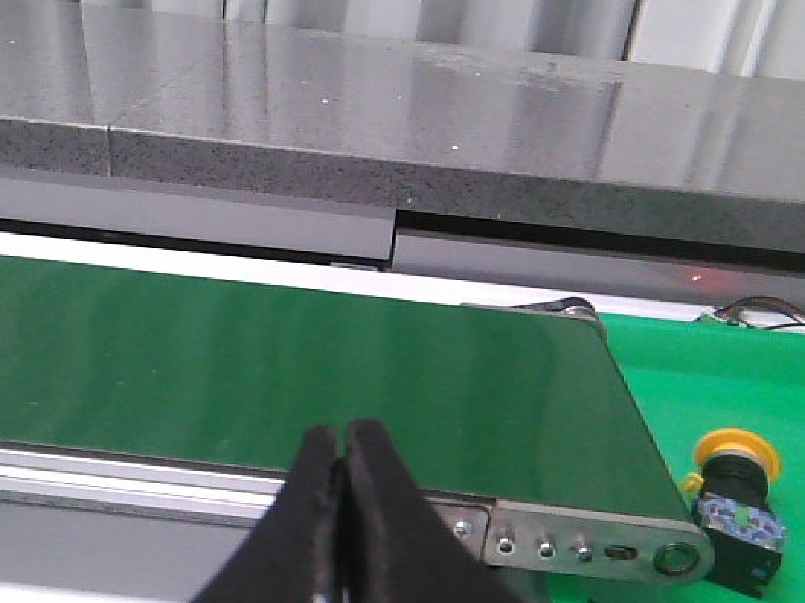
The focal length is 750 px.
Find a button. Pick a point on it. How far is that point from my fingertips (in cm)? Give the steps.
Where the fingertips would meet: pixel (357, 483), depth: about 11.7 cm
Button: pixel (735, 497), depth: about 34.6 cm
Forward = object depth - fingertip depth = 34.6 - 11.7 = 22.9 cm
Right of the fingertips: about 17.9 cm
Down from the fingertips: about 6.8 cm
Total distance = sqrt(forward^2 + right^2 + down^2) = sqrt(22.9^2 + 17.9^2 + 6.8^2) = 29.9 cm
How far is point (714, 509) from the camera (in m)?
0.339
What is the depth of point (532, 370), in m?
0.358
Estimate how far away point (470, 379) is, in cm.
34.6
